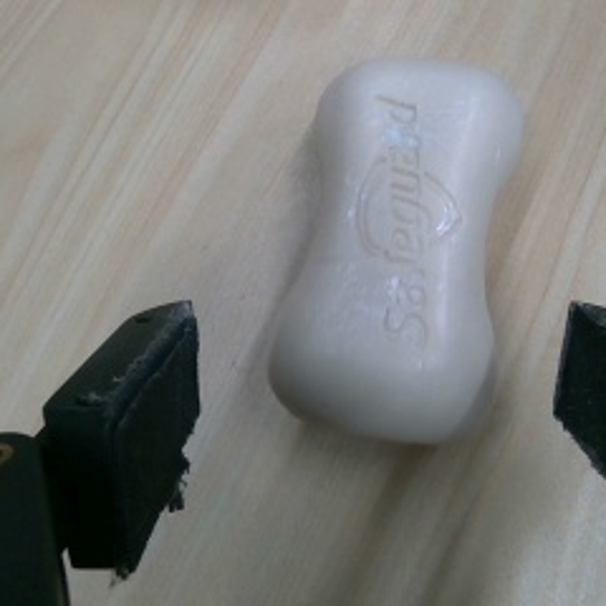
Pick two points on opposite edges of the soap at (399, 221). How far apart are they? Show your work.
True size ~ 8.8 cm
Edge pixels: (372, 438), (419, 62)
Size in the image = sqrt((419 - 372)**2 + (438 - 62)**2) = 379 px
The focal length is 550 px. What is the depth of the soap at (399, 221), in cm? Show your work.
Distance = focal length * true size / size in the image = 550 * 8.8 / 379 = 12.8 cm
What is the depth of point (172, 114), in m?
0.169
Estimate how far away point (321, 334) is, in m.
0.115
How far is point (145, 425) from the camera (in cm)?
7.6
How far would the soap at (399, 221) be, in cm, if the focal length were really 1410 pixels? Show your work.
Distance = focal length * true size / size in the image = 1410 * 8.8 / 379 = 32.7 cm
